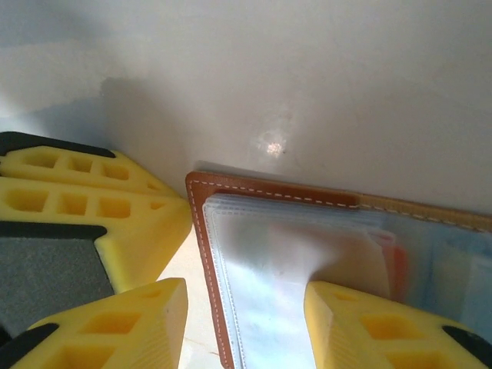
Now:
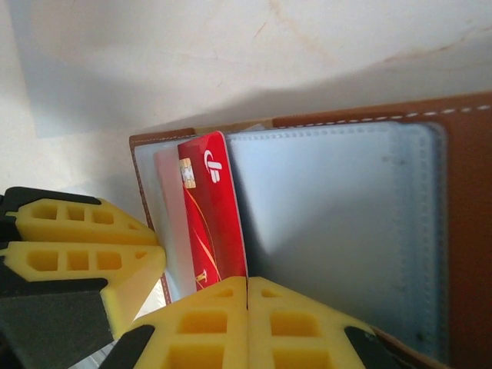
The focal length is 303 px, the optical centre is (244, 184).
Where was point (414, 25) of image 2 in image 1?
out of view
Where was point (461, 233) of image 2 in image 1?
out of view
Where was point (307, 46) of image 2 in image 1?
out of view
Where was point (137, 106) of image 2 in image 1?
[241, 130]
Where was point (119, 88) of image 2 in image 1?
[201, 88]
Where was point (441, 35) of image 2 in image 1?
out of view
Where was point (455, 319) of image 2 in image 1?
out of view
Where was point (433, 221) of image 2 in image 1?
out of view
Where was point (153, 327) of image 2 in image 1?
on the gripper
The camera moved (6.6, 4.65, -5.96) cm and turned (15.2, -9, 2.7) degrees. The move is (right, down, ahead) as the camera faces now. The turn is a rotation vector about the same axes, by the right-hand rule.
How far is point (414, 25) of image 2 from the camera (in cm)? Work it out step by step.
Match in image 1: out of view, so can't triangulate
Depth by eye ≈ 7.0 cm
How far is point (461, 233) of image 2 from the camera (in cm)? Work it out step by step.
Match in image 1: out of view, so can't triangulate
Depth by eye ≈ 6.3 cm
